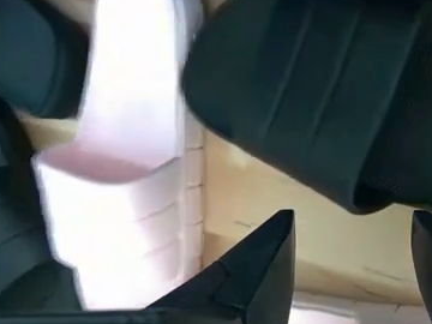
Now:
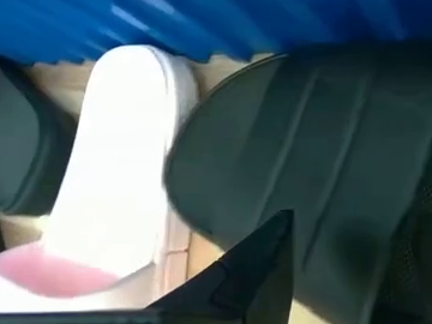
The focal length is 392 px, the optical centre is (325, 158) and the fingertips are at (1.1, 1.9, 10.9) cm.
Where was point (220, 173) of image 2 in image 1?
[232, 85]
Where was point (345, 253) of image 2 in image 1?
[335, 148]
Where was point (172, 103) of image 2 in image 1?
[181, 19]
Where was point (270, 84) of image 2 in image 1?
[275, 8]
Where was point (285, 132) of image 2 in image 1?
[289, 53]
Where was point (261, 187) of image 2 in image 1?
[270, 99]
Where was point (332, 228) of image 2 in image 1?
[326, 131]
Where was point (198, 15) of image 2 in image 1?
out of view
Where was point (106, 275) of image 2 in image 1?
[140, 167]
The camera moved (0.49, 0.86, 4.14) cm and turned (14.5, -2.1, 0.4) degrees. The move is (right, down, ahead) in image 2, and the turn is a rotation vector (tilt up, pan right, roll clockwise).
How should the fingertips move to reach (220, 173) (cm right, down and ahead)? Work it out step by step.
Same point in image 1: (232, 85)
Lens distortion: small
Without the rotation = (232, 85) rotated by (-14.5, 2.1, -0.4) degrees = (248, 186)
Parallax in x = 248 - 220 = 28 px
Pixels from centre = 248 - 325 = -77 px
Depth = (focal length * move right - pixels from centre * move ahead) / parallax = (392 * 0.49 - (-77) * 4.14) / 28 = (192.08 - (-318.78)) / 28 = 510.86 / 28 = 18.2 cm
Right of the camera = (x - centre x) * depth / focal length = (220 - 325) * 18.2 / 392 = -4.9 cm
Down from the camera = (y - centre y) * depth / focal length = (173 - 158) * 18.2 / 392 = 0.7 cm
Offset = (right, down, depth) - fingertips = (-4.9, 0.7, 18.2) - (1.1, 1.9, 10.9) = (-6.0, -1.2, 7.3) cm
If I closed now, would that point be between the fingertips? no
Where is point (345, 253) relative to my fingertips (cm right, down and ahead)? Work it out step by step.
Same point in image 1: (335, 148)
Lens distortion: small
Without the rotation = (335, 148) rotated by (-14.5, 2.1, -0.4) degrees = (350, 249)
Parallax in x = 350 - 345 = 5 px, too small to triangulate
Depth ~ 11.9 cm
Right of the camera = (x - centre x) * depth / focal length = (345 - 325) * 11.9 / 392 = 0.6 cm
Down from the camera = (y - centre y) * depth / focal length = (253 - 158) * 11.9 / 392 = 2.9 cm
Offset = (right, down, depth) - fingertips = (0.6, 2.9, 11.9) - (1.1, 1.9, 10.9) = (-0.5, 1.0, 1.0) cm
If I closed now, would that point be between the fingertips? maybe
